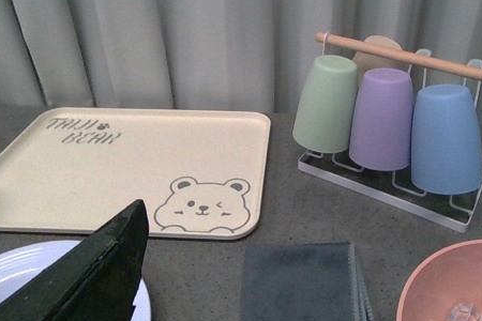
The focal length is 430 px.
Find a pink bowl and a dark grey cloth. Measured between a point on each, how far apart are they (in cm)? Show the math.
Pink bowl: at (468, 271), depth ≈ 36.6 cm
Dark grey cloth: at (306, 312), depth ≈ 40.0 cm
Offset in the image plane ≈ 14.7 cm
Depth offset = 40.0 - 36.6 = 3.4 cm
Straight-line distance = √(offset in the image plane² + depth offset²) = √(14.7² + 3.4²) = 15.1 cm
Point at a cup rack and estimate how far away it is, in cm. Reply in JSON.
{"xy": [392, 189], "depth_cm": 54.9}
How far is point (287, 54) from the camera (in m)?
0.71
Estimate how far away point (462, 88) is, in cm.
45.2
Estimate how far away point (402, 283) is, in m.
0.44
